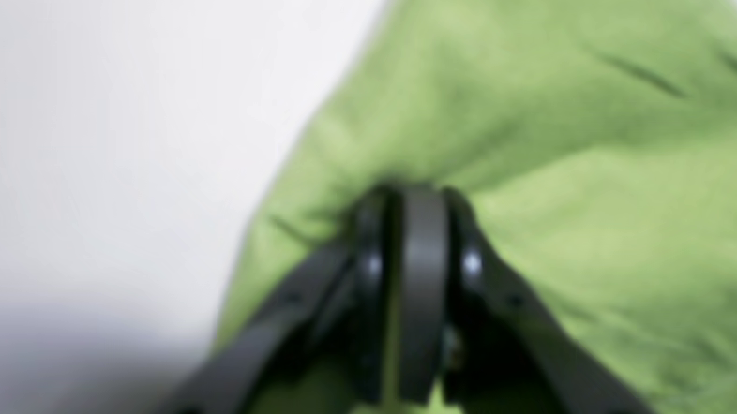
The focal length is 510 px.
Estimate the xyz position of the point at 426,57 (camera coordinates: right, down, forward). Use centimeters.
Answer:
(1.2, -3.1, 11.0)

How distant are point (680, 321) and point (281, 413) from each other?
0.432 feet

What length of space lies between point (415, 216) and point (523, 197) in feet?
0.141

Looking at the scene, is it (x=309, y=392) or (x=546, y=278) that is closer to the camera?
(x=309, y=392)

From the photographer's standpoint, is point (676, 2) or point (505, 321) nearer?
point (505, 321)

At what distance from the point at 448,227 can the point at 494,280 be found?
15 mm

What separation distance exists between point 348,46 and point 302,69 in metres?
0.011

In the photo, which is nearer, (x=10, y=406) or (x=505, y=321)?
(x=505, y=321)

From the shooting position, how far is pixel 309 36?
105 millimetres

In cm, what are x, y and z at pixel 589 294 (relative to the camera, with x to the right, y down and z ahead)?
(6.4, 2.5, 14.0)

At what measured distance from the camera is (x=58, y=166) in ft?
0.325

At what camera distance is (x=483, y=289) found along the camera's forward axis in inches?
3.50

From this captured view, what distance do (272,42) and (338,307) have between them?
0.172 feet

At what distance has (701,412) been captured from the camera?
0.549 feet

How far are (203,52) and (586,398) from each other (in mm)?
88

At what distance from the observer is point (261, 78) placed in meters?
0.105

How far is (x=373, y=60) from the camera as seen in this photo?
0.358 ft

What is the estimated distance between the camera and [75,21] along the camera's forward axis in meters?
0.094

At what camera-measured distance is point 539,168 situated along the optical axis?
0.129 metres

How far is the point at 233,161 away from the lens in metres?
0.108

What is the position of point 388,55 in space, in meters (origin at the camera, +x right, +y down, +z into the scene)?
(0.005, -0.031, 0.109)
